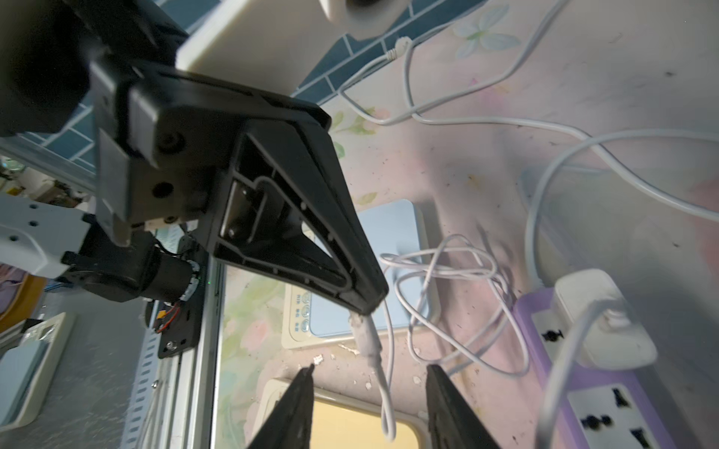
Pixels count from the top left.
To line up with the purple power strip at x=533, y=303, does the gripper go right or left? right
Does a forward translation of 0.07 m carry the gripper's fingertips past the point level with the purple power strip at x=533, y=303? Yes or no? no
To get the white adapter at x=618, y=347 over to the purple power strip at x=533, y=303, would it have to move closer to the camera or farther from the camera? farther
